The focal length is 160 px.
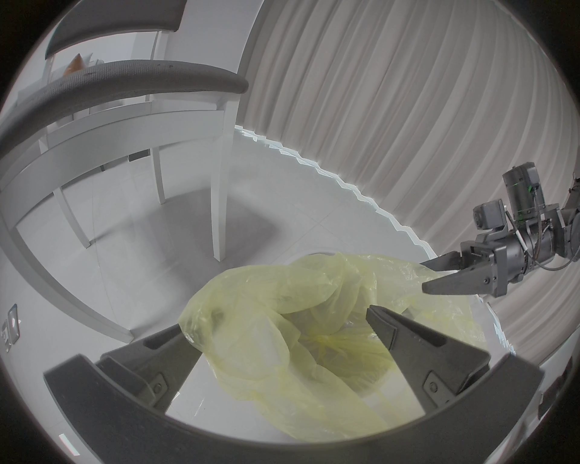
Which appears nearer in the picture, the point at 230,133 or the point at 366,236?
the point at 230,133

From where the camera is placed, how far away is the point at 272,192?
80.5cm

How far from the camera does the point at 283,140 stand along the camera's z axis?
1.376 metres

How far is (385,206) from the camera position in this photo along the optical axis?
1114 mm

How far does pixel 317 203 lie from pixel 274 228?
14.73 inches

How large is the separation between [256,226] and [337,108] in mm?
1182

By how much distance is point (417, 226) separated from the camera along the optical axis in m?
1.030

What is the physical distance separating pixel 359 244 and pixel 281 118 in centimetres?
134.7

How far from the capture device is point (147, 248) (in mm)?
376

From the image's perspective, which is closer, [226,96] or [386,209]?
[226,96]

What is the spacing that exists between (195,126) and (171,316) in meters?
0.399

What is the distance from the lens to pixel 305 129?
1.241 metres

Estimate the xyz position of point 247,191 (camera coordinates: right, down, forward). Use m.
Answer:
(-0.213, -0.204, 0.742)

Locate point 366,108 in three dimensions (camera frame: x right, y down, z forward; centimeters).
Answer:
(56.8, -93.7, 91.0)

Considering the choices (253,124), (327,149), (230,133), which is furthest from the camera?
(253,124)

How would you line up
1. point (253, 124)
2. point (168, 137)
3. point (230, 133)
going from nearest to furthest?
point (168, 137)
point (230, 133)
point (253, 124)

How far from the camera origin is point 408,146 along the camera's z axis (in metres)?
0.852

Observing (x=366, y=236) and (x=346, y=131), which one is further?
(x=346, y=131)

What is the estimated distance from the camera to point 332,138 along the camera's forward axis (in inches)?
44.67

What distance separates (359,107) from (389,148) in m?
0.382

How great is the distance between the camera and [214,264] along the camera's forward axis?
43.0 cm

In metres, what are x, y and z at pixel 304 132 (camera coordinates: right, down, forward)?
(0.123, -0.911, 1.268)

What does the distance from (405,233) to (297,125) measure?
131.2cm
